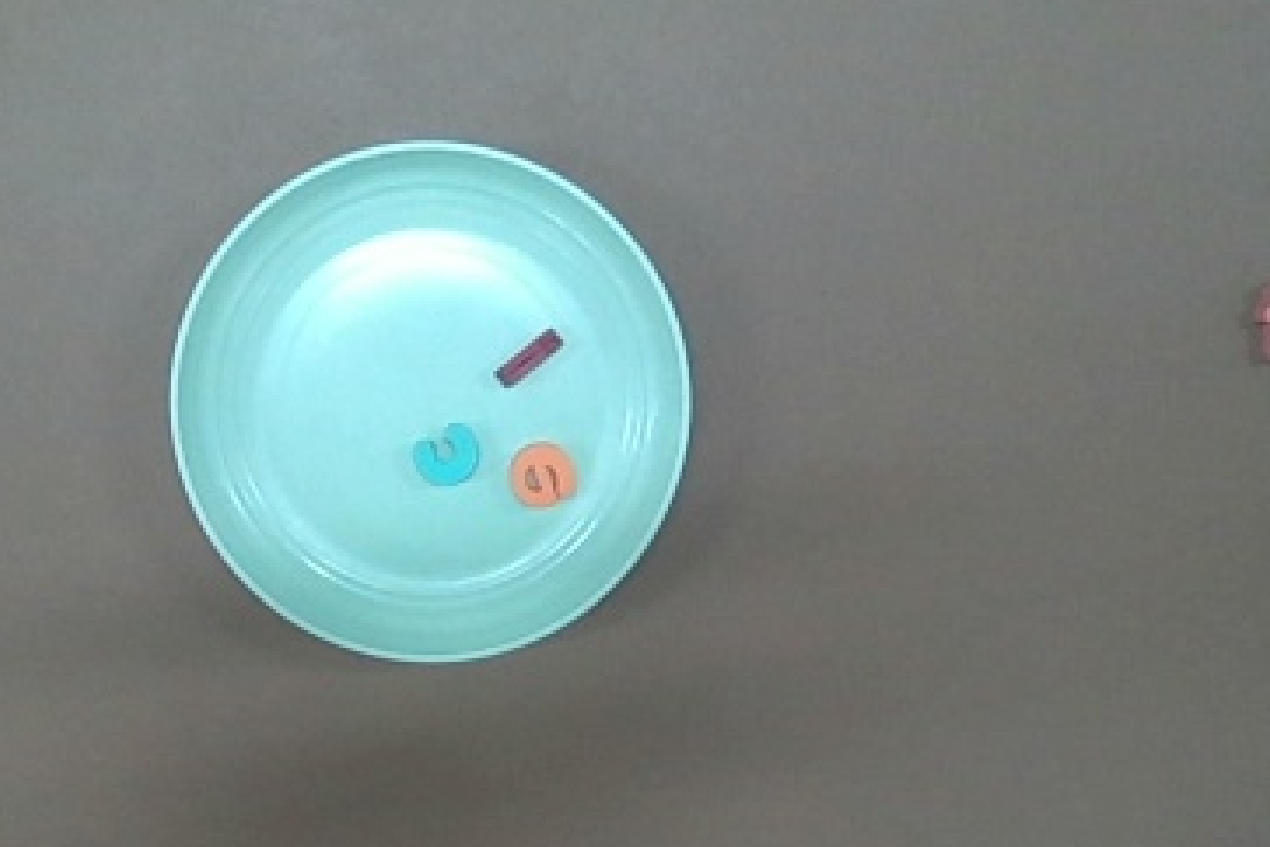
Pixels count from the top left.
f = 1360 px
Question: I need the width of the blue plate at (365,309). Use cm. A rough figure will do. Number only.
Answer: 20

